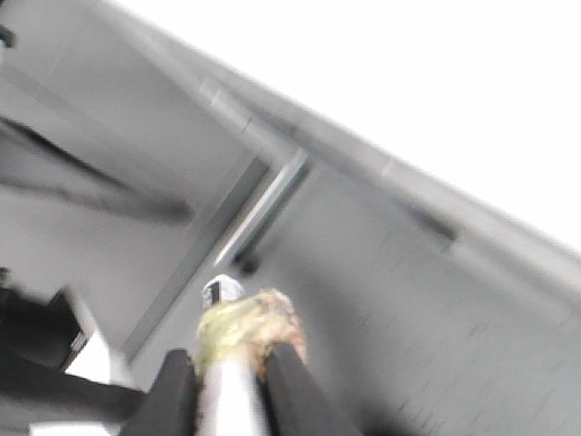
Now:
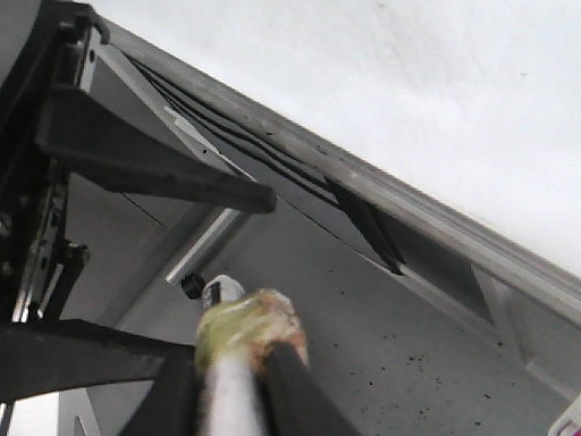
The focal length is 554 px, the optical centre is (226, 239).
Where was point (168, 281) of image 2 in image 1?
[216, 263]
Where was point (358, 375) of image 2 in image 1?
[418, 348]
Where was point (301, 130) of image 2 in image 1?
[327, 120]
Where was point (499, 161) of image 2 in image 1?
[546, 154]
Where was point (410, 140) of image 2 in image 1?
[444, 130]
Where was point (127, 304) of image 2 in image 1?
[181, 284]
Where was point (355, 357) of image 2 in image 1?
[415, 329]
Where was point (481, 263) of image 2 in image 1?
[530, 266]
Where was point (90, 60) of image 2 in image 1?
moved
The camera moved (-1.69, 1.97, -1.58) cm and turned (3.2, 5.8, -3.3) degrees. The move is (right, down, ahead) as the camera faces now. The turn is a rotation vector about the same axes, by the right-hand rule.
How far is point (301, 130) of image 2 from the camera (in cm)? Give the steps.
Match in image 1: (327, 120)
Lens distortion: small
With the camera's turn undone = (327, 120) rotated by (-3.2, -5.8, 3.3) degrees = (275, 158)
Parallax in y = 158 - 130 = 28 px
Pixels from centre = 158 - 239 = -81 px
Depth = (focal length * move down - pixels from centre * move ahead) / parallax = (554 * 1.97 - (-81) * (-1.58)) / 28 = (1091.38 - 127.98) / 28 = 963.4 / 28 = 34.4 cm
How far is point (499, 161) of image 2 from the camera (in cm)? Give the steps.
Match in image 1: (546, 154)
Lens distortion: small
With the camera's turn undone = (546, 154) rotated by (-3.2, -5.8, 3.3) degrees = (477, 205)
Parallax in y = 205 - 161 = 44 px
Pixels from centre = 205 - 239 = -34 px
Depth = (focal length * move down - pixels from centre * move ahead) / parallax = (554 * 1.97 - (-34) * (-1.58)) / 44 = (1091.38 - 53.72) / 44 = 1037.66 / 44 = 23.6 cm
